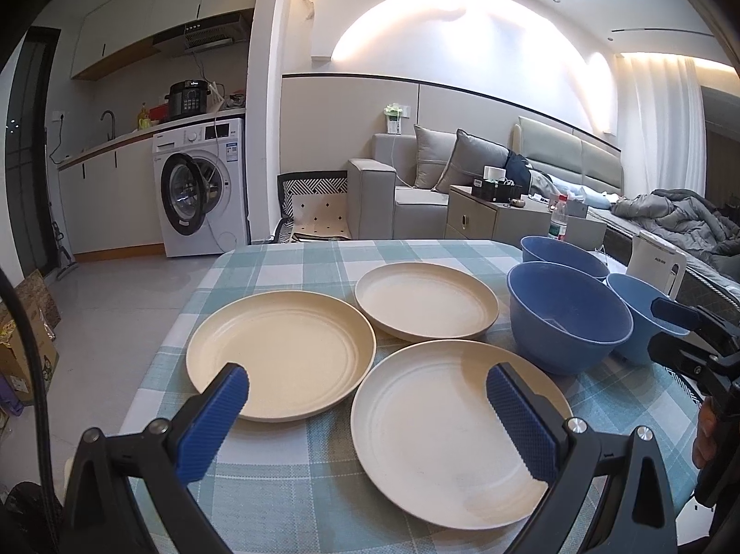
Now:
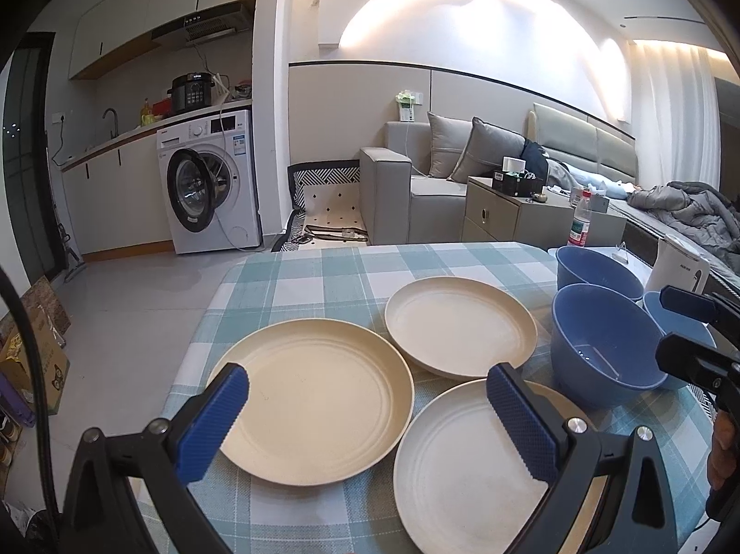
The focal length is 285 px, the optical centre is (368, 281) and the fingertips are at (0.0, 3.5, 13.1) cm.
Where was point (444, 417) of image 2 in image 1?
[404, 372]
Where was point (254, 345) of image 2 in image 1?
[235, 312]
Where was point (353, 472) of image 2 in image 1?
[313, 409]
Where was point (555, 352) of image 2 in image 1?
[515, 321]
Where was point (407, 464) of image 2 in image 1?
[365, 408]
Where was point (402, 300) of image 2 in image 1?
[373, 280]
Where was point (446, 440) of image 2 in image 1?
[405, 393]
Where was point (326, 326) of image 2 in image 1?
[300, 298]
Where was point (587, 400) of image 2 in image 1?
[548, 364]
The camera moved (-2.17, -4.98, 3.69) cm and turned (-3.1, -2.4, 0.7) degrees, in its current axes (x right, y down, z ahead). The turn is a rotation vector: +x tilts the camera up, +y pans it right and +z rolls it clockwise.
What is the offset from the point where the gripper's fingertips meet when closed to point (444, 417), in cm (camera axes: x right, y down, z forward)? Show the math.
In image 1: (404, 372)
Lens distortion: too large to triangulate
Depth ~ 22.7 cm
Right of the camera ~ 6.8 cm
Down from the camera ~ 12.2 cm
From the fingertips = (right, down, depth) - fingertips = (6.8, 12.2, 22.7) - (0.0, 3.5, 13.1) = (6.8, 8.7, 9.6) cm
Between the fingers? no
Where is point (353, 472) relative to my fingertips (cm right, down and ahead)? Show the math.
In image 1: (313, 409)
Lens distortion: too large to triangulate
Depth ~ 17.4 cm
Right of the camera ~ -1.1 cm
Down from the camera ~ 14.0 cm
From the fingertips = (right, down, depth) - fingertips = (-1.1, 14.0, 17.4) - (0.0, 3.5, 13.1) = (-1.1, 10.5, 4.3) cm
Between the fingers? no
